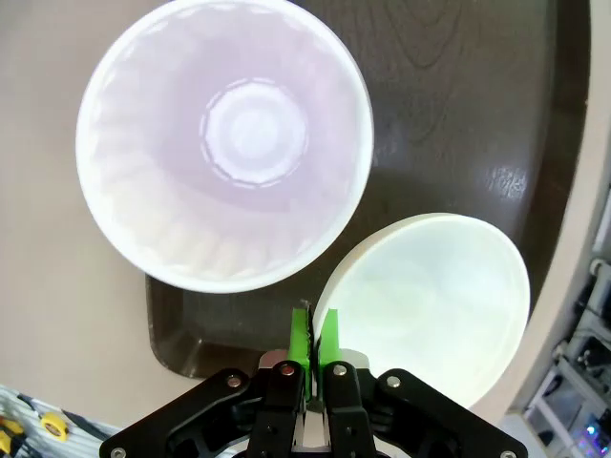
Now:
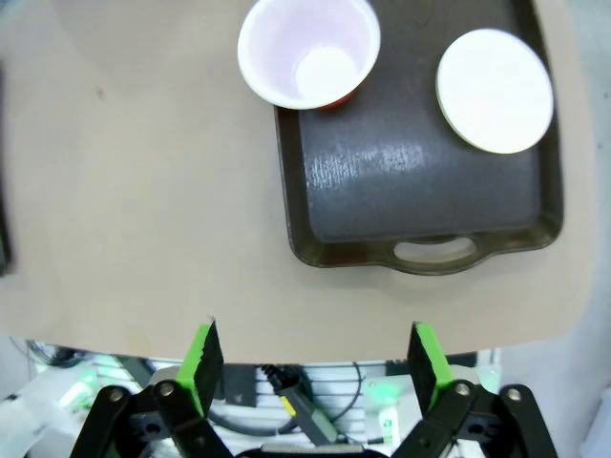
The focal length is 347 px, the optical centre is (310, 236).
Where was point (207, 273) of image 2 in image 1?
[60, 331]
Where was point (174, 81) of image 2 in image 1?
[34, 66]
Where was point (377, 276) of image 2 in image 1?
hidden
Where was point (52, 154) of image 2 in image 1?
out of view
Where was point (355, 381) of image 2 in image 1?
hidden
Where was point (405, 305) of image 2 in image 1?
hidden
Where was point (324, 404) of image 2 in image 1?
hidden
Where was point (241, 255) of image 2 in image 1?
[97, 324]
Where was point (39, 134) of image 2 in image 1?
out of view
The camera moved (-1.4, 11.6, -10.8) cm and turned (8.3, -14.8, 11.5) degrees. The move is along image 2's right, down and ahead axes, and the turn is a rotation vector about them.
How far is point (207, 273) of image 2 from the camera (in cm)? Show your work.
Same point in image 1: (60, 331)
Lens distortion: too large to triangulate
Depth ≈ 38.1 cm
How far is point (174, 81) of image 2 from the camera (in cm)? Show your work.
Same point in image 1: (34, 66)
Lens distortion: too large to triangulate
Depth ≈ 34.0 cm
